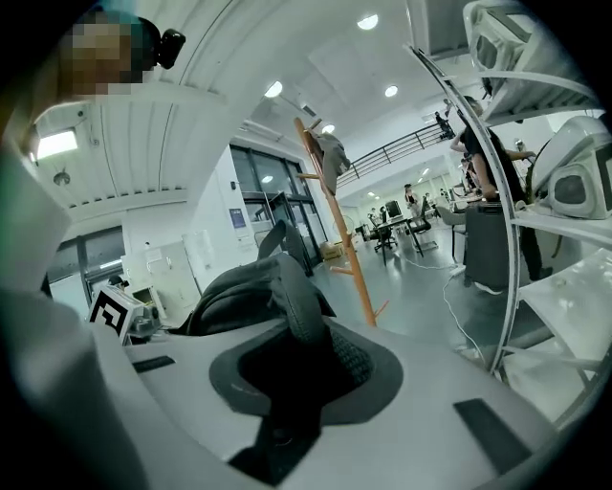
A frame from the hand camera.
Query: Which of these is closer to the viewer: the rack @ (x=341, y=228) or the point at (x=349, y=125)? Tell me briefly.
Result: The rack @ (x=341, y=228), by the look of it.
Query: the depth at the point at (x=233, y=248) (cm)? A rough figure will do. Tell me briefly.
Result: It's 269 cm away.
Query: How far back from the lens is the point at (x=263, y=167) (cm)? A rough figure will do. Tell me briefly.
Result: The camera is 440 cm from the point at (x=263, y=167).
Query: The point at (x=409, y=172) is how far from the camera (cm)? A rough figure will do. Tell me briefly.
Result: 453 cm or so.
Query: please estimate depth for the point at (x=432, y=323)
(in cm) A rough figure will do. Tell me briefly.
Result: Roughly 86 cm.
